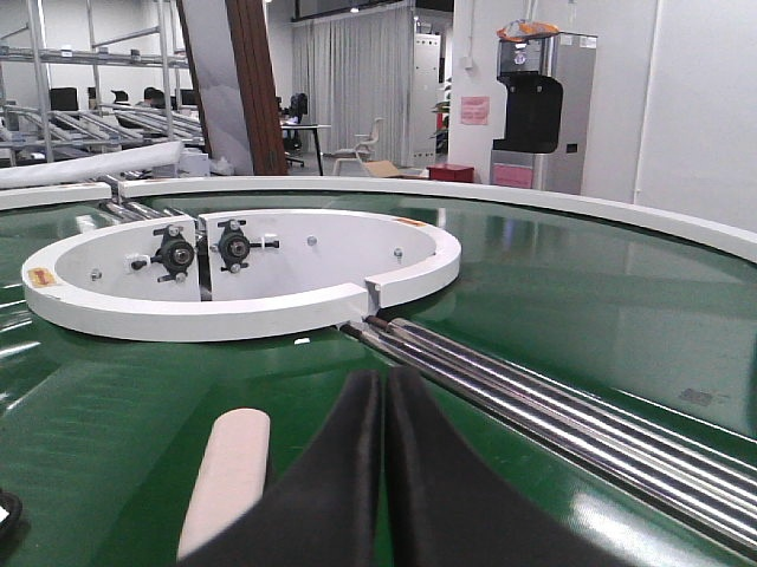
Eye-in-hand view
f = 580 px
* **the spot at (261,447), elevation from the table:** 0.06 m.
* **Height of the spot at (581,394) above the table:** 0.00 m.
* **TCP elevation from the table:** 0.20 m.
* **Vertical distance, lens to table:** 0.26 m.
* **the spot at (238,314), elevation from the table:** 0.04 m.
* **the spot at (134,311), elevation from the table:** 0.04 m.
